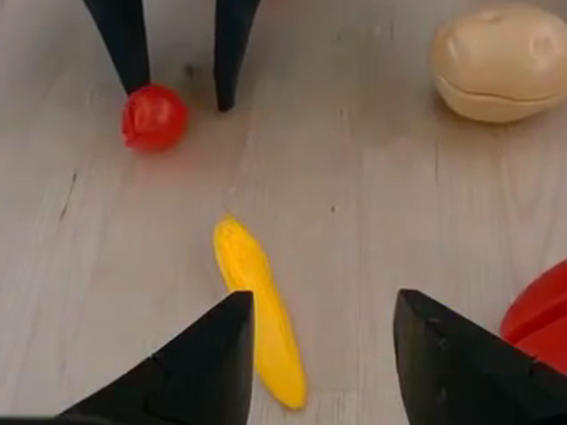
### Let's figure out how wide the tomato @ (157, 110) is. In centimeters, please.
2.4

